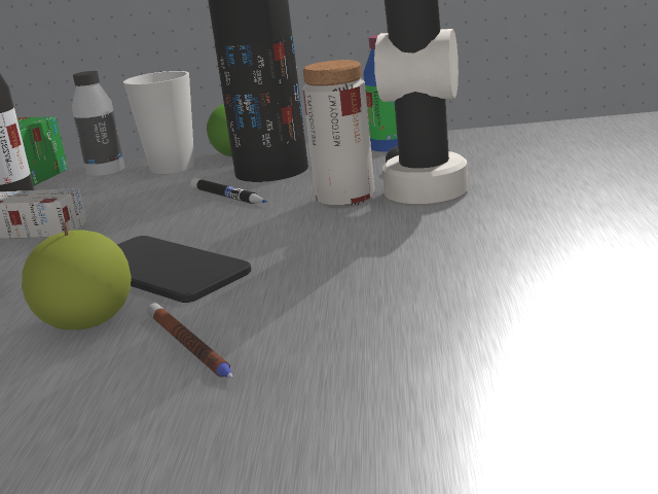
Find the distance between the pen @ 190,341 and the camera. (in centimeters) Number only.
60.1
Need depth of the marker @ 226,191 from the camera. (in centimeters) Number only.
93.3
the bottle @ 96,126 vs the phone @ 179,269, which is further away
bottle
